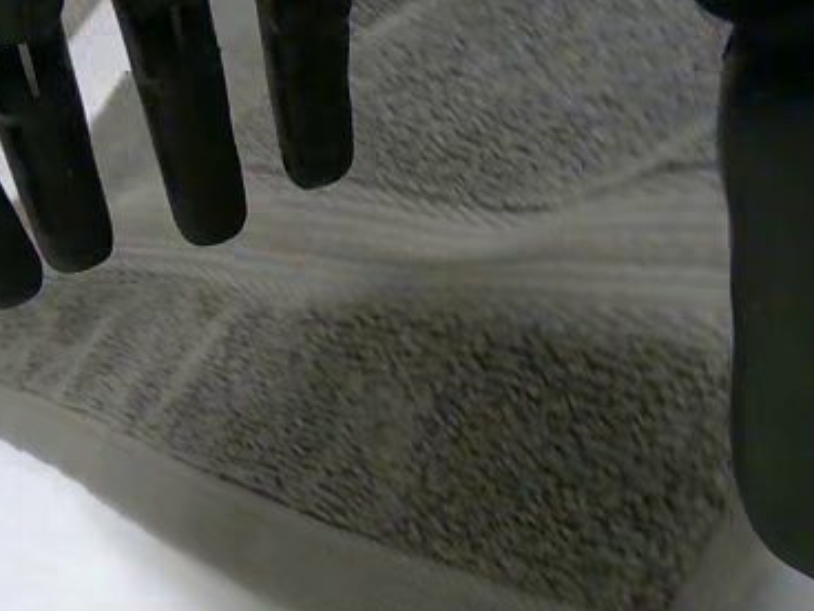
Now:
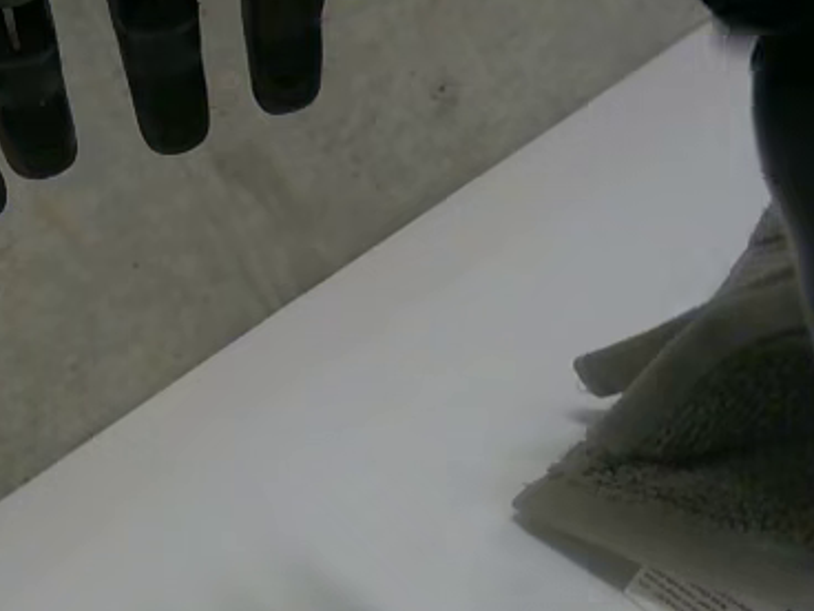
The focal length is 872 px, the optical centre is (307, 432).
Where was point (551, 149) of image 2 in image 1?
out of view
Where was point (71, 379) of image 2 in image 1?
out of view
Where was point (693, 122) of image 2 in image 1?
out of view
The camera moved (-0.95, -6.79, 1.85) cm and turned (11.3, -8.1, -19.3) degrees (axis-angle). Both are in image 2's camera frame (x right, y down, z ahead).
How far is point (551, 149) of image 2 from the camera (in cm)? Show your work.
Same point in image 1: out of view, so can't triangulate
Depth ~ 69.6 cm
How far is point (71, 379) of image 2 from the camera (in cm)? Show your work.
Same point in image 1: out of view, so can't triangulate
Depth ~ 62.2 cm
